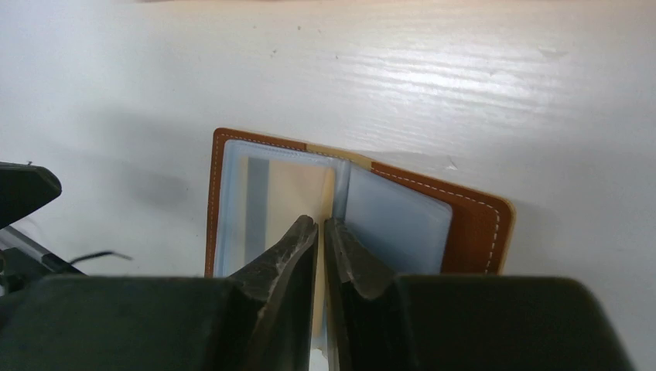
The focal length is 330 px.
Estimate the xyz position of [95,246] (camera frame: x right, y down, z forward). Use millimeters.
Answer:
(-195, 53, 281)

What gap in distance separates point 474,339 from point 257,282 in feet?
0.18

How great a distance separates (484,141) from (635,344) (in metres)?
0.09

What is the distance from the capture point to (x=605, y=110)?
0.11 meters

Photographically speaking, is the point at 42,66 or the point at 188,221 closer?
the point at 188,221

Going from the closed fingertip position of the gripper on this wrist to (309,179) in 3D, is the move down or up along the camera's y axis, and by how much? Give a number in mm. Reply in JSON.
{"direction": "up", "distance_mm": 20}

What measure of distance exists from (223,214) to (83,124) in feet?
0.54

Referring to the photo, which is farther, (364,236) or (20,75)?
(20,75)

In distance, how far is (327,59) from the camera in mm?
158

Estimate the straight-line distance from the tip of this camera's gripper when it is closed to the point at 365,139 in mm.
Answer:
44

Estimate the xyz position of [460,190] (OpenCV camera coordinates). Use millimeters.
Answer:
(55, 3, 135)

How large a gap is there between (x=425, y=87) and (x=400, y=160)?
1.25 inches

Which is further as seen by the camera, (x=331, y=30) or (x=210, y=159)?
(x=210, y=159)

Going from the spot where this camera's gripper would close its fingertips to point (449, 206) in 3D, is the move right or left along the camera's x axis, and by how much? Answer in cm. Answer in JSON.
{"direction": "right", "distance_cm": 5.3}

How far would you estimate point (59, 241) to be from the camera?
314mm

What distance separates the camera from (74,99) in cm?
27.0

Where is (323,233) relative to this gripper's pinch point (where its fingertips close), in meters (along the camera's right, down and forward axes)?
(0.002, 0.006, 0.014)

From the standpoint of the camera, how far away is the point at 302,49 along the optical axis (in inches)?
6.43

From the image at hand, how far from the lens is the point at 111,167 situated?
0.26 m

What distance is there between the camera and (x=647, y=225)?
4.27 inches

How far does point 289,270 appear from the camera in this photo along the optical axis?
0.277 feet

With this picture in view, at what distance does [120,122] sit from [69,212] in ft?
0.39

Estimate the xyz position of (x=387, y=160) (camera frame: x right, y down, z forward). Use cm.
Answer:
(2.8, -1.1, 14.9)

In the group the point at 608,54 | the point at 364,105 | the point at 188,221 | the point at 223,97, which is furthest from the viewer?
the point at 188,221

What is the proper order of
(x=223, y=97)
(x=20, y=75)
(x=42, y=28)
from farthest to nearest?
(x=20, y=75)
(x=42, y=28)
(x=223, y=97)

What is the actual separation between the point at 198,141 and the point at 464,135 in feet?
0.50

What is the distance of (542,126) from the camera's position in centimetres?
11.9
